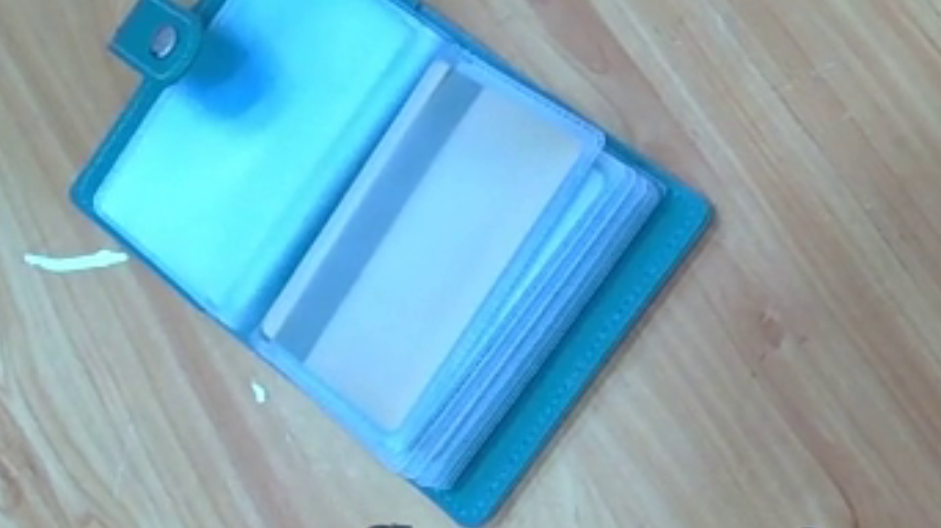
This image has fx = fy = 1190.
Query: Do you know how wide the blue wallet is in inches? Round it. Reply in plain English.
Result: Close to 4 inches.
Query: longest dimension the blue wallet
In inches, please. Round it. Reply in plain English.
Result: 6 inches or so.
Query: How far from the camera would you say the blue wallet is in inches? Round it. Reply in plain English.
Result: The camera is 12 inches from the blue wallet.
Query: how far is the teal card holder seen at <199, 56> from the blue wallet seen at <370, 199> in real life
In inches, please. Round it. Reply in plain English.
Result: Somewhere around 3 inches.
